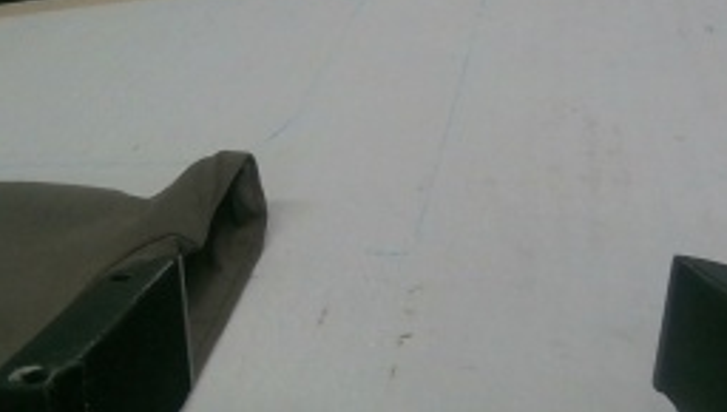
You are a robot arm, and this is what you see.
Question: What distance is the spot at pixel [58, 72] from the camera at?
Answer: Estimated at 39 centimetres.

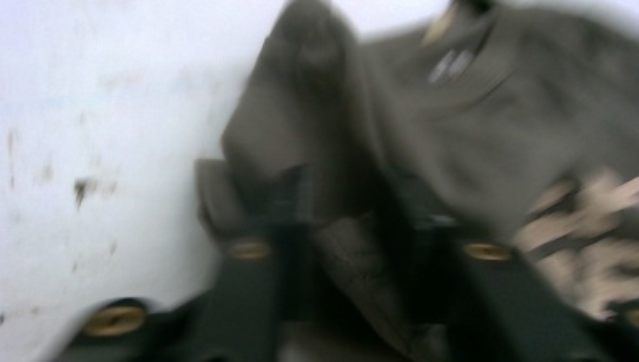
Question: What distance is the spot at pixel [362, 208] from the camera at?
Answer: Estimated at 11 centimetres.

